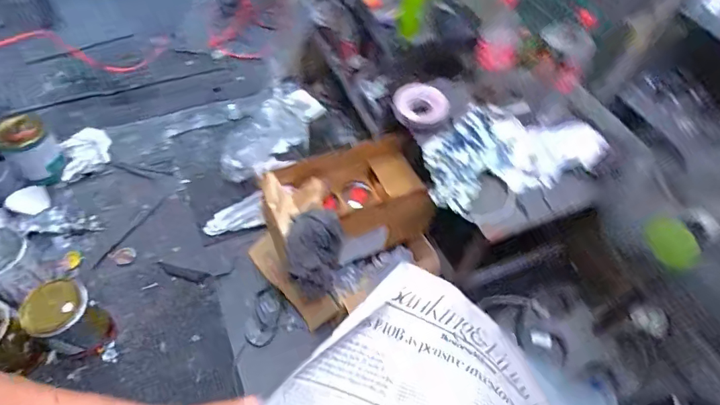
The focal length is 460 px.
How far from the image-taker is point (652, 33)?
4.142 ft

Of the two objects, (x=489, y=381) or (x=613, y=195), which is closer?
(x=489, y=381)

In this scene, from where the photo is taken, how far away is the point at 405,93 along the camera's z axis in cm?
122.6

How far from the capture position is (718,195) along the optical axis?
1053mm

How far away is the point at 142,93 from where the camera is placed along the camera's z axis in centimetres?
199.6

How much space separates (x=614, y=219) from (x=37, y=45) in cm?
213.8

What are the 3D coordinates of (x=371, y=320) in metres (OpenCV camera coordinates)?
(0.012, 0.121, 0.471)

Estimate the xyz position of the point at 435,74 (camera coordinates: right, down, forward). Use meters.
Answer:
(0.232, -0.394, 1.419)

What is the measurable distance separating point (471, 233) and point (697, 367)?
0.68 meters

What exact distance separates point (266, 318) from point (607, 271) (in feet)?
3.34

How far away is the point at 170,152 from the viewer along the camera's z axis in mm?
1789

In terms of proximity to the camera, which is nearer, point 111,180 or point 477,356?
point 477,356

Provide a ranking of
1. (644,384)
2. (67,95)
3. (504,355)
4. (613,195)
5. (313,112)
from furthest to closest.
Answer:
(67,95) → (313,112) → (644,384) → (613,195) → (504,355)

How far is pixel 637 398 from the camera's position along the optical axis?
1245 millimetres

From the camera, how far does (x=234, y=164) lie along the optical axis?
1.66 meters

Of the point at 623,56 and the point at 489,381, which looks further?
the point at 623,56

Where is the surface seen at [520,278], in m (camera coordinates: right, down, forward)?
(0.506, 0.239, 1.446)

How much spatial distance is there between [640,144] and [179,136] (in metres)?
1.57

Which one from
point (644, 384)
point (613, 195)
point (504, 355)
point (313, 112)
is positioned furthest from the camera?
point (313, 112)

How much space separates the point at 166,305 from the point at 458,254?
3.067 feet

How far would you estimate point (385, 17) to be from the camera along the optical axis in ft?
4.55

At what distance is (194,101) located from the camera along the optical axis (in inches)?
79.65

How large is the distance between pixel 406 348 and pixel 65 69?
202.6cm
